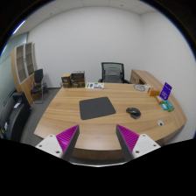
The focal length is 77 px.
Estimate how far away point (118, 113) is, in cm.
54.0
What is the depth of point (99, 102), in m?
0.631
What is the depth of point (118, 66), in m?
1.308
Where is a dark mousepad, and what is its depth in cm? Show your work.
Pixel: (97, 108)
Edges: (79, 110), (112, 105)
Size in pixels = √((112 - 79)² + (110 - 105)²) = 33 px
Actual size ≈ 26.0 cm
Distance = focal length × actual size / size in pixels = 77 × 26.0 / 33 = 60.7 cm
